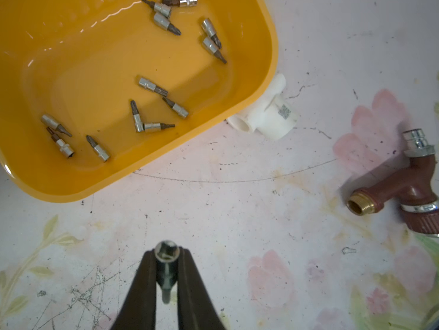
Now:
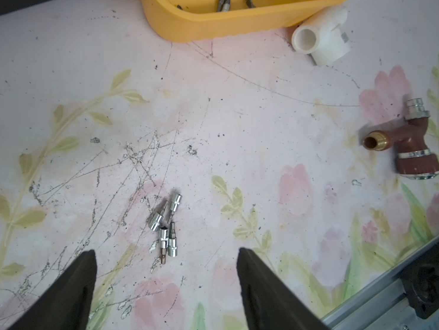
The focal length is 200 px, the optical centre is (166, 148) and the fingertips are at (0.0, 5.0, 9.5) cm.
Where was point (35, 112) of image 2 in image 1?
out of view
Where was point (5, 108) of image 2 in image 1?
out of view
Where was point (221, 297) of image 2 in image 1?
out of view
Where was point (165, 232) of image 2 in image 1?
out of view
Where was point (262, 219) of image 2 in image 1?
[236, 322]
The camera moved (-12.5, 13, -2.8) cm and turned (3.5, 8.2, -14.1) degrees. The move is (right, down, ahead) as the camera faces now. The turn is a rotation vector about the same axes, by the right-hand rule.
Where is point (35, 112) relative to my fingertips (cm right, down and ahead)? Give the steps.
In image 1: out of view, so can't triangulate
Depth ≈ 20.6 cm
Right of the camera ≈ -13.5 cm
Down from the camera ≈ -3.5 cm
From the fingertips = (right, down, depth) - fingertips = (-13.5, -3.5, 20.6) - (0.0, 5.0, 9.5) = (-13.5, -8.5, 11.1) cm
Is that point where the fingertips would close? no
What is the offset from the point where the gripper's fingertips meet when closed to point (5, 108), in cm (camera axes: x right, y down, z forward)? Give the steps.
In image 1: out of view, so can't triangulate
Depth ≈ 20.0 cm
Right of the camera ≈ -16.2 cm
Down from the camera ≈ -3.8 cm
From the fingertips = (right, down, depth) - fingertips = (-16.2, -3.8, 20.0) - (0.0, 5.0, 9.5) = (-16.2, -8.8, 10.5) cm
Is that point where the fingertips would close? no
